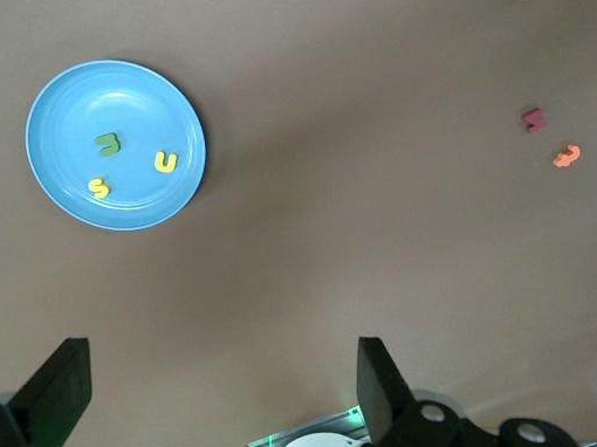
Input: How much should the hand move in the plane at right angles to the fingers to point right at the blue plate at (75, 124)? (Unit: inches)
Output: 7.6 in to the left, 3.5 in up.
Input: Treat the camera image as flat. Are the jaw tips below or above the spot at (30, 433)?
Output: Above.
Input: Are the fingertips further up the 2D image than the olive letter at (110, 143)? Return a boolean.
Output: False.
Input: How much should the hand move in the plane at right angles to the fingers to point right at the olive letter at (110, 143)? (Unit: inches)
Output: 6.1 in to the left, 2.7 in up.
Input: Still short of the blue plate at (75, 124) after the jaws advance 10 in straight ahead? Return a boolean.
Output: True
